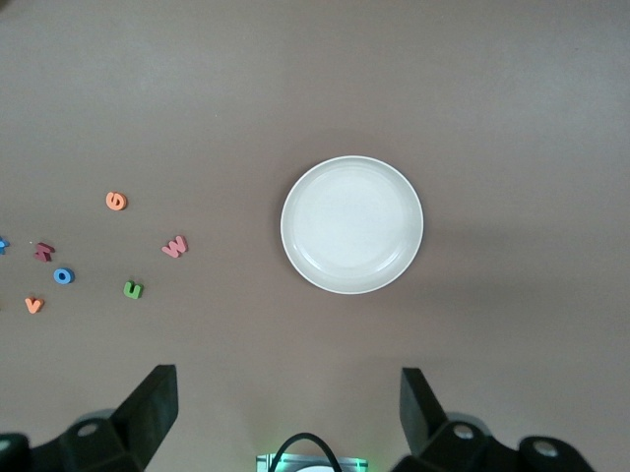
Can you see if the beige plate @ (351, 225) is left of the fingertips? nope
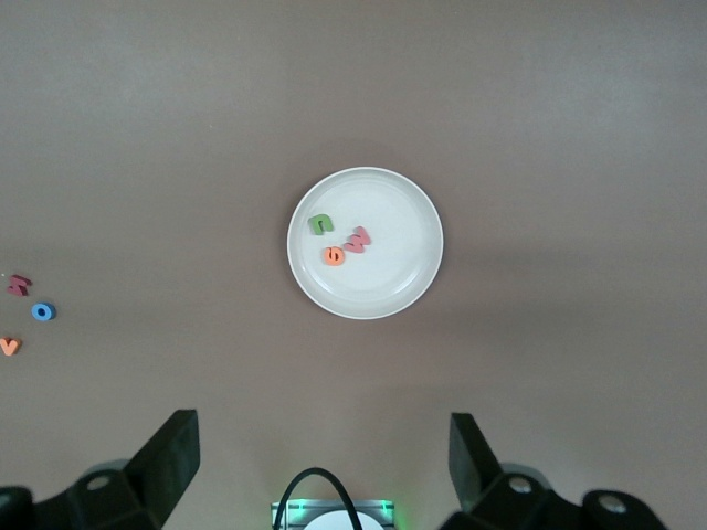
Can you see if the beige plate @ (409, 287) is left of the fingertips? nope
